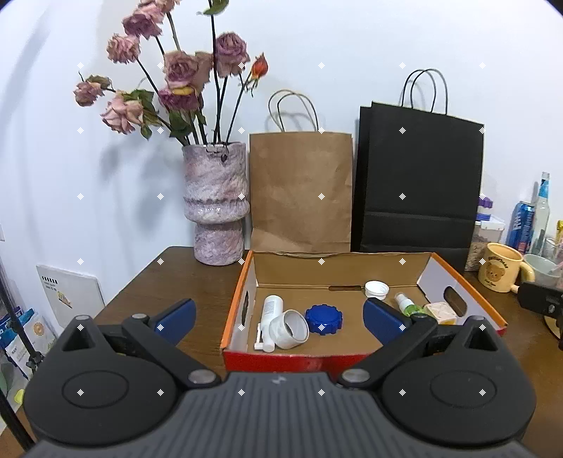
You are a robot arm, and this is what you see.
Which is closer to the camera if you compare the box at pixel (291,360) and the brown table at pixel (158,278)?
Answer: box
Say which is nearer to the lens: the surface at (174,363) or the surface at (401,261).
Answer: surface at (174,363)
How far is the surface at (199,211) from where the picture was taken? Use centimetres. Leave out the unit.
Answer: 46.8
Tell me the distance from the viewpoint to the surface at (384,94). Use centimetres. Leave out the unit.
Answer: 47.8
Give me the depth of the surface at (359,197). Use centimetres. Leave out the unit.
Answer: 49.3
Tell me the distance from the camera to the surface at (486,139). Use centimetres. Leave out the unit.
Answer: 47.4
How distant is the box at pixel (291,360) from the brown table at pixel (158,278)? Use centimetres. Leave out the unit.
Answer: 35.1
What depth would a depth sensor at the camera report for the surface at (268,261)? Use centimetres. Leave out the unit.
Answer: 43.2
